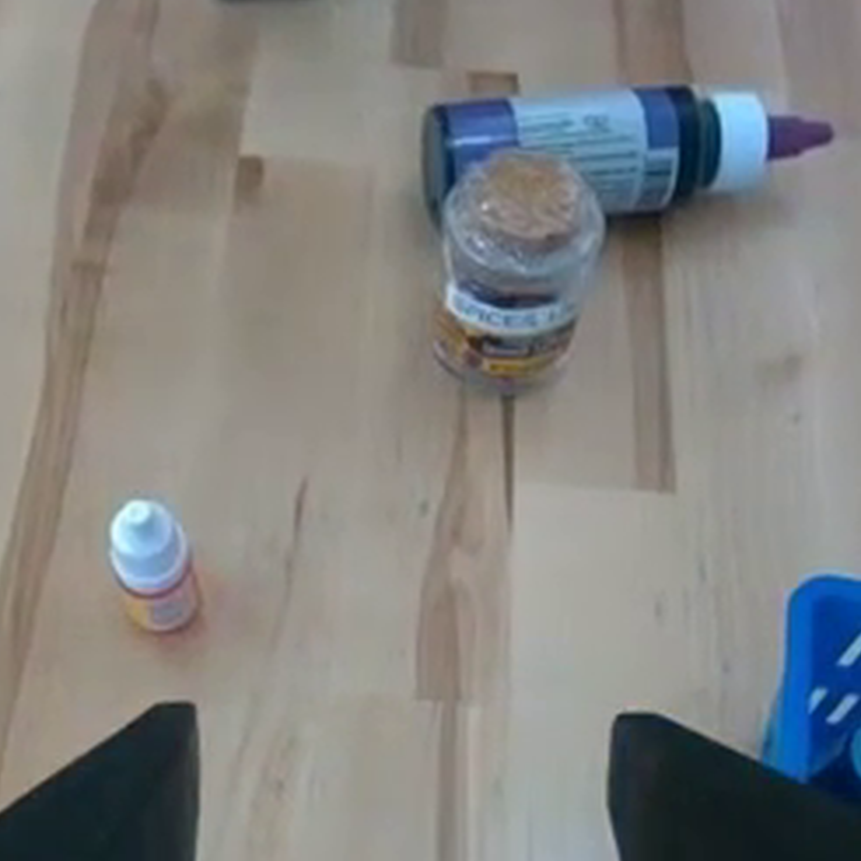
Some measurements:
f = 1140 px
### What does the spice jar measure across? Measure in cm.
approximately 3.5 cm

### I'd like the real length of the spice jar, please. Measure in cm.
approximately 6.2 cm

